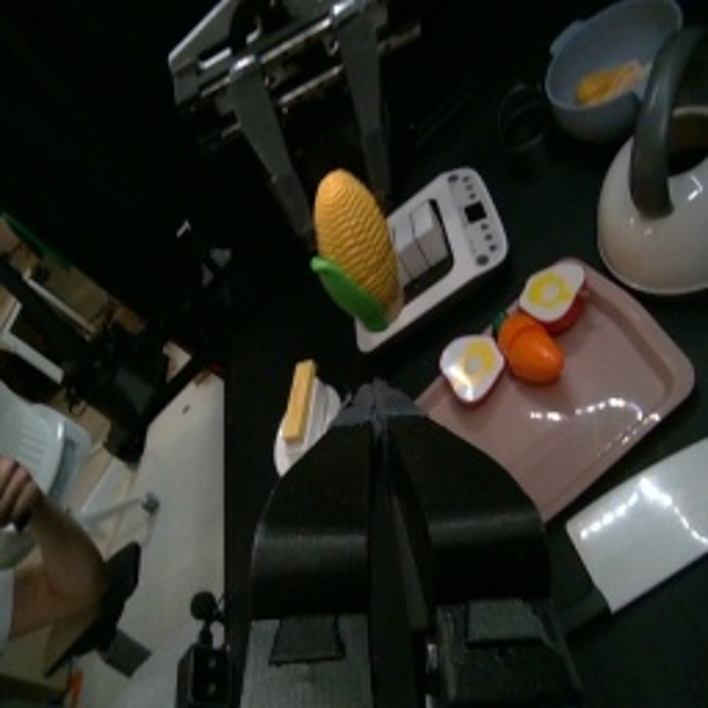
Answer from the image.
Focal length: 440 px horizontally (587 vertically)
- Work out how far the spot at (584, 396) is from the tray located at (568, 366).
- 0.027 m.
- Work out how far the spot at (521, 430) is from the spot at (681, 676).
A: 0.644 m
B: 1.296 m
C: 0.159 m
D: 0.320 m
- C: 0.159 m
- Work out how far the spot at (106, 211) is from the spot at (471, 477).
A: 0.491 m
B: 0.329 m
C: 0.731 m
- C: 0.731 m
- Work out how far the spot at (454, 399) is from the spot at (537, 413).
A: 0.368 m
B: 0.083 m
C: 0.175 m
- B: 0.083 m
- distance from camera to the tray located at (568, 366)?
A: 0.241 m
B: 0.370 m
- B: 0.370 m
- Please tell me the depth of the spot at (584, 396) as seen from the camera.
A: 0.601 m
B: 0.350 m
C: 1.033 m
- B: 0.350 m
